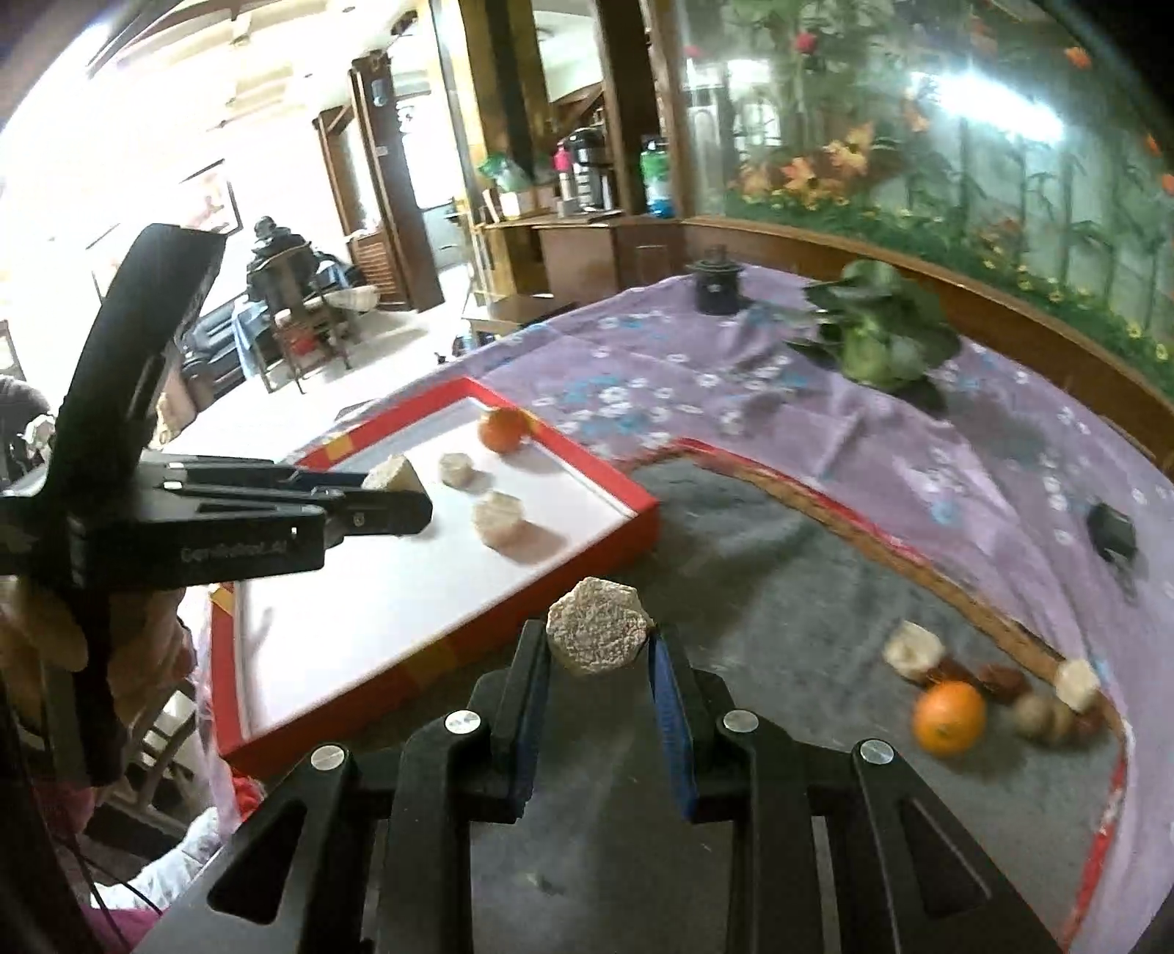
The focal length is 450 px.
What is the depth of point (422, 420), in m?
0.390
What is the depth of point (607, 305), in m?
0.540
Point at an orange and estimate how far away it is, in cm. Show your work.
Pixel: (503, 428)
Opposite edges: (478, 431), (530, 431)
Size in pixels = 530 − 478 = 52 px
Physical size ≈ 3.8 cm
Distance from the camera = focal length × physical size / size in pixels = 450 × 3.8 / 52 = 32.9 cm
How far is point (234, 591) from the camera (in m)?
0.251
